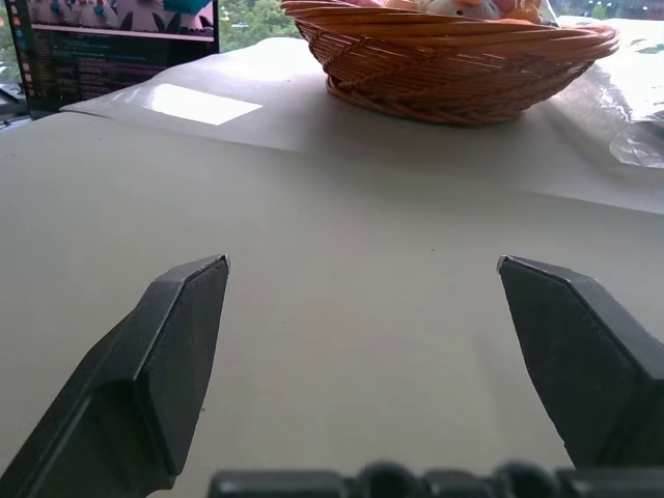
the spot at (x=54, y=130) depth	0.24 m
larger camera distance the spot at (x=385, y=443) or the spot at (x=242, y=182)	the spot at (x=242, y=182)
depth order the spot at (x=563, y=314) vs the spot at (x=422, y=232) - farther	the spot at (x=422, y=232)
